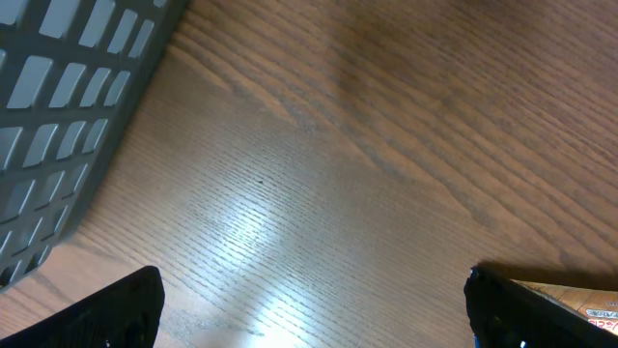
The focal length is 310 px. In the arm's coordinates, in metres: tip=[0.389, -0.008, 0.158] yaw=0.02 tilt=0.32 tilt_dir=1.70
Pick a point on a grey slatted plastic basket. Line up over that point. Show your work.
Grey slatted plastic basket: at (82, 46)
Spot straight below the gripper: (317, 187)
Gap right in the picture ≈ -0.114 m
Gap up in the picture ≈ 0.088 m
Picture right, in the arm's axes = (cos(yaw), sin(yaw)) = (cos(0.02), sin(0.02)) = (1.000, 0.020)
Picture up, in the arm's axes = (-sin(yaw), cos(yaw)) = (-0.020, 1.000)
Move = gap right * picture right + gap up * picture up = -0.114 * (1.000, 0.020) + 0.088 * (-0.020, 1.000) = (-0.116, 0.086) m
Goal = tip + move = (0.389, -0.008) + (-0.116, 0.086) = (0.273, 0.078) m
Distance to move = sqrt((-0.116)^2 + 0.086^2) = 0.144 m
Lined up before the move (within 0.02 m)? 0.144 >= 0.02, so no
